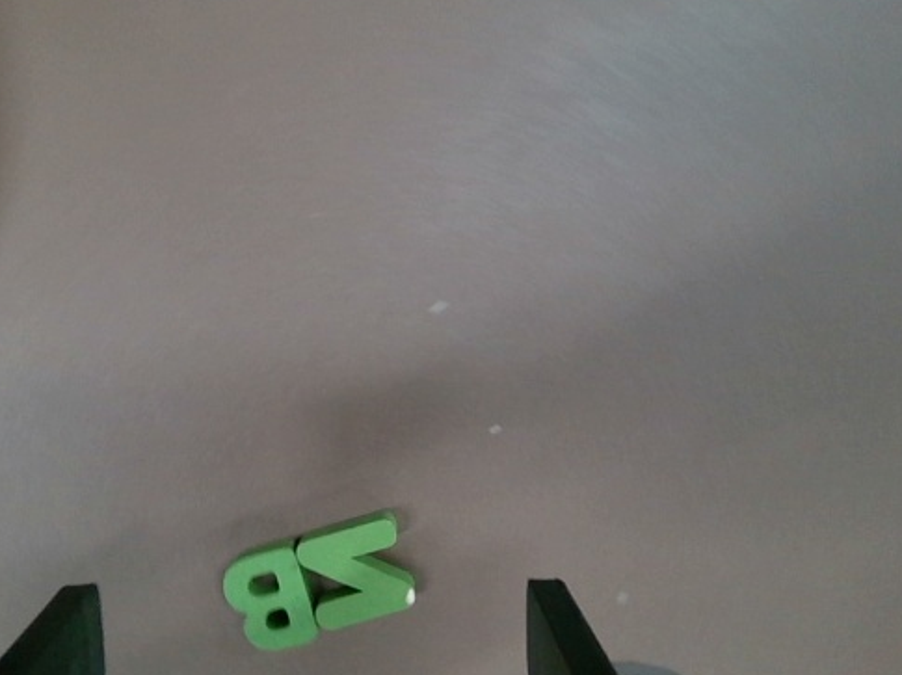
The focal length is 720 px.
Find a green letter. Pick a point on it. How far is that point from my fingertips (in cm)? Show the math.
Where the fingertips would meet: pixel (314, 594), depth ≈ 16.4 cm
Green letter: pixel (380, 590), depth ≈ 22.0 cm
Ahead = object depth − fingertip depth = 22.0 − 16.4 = 5.6 cm
Right of the fingertips ≈ 1.7 cm
Down from the fingertips ≈ 1.9 cm
Total distance = √(ahead² + right² + down²) = √(5.6² + 1.7² + 1.9²) = 6.2 cm
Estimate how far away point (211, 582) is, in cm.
23.0
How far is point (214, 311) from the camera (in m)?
0.223
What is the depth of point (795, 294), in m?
0.218
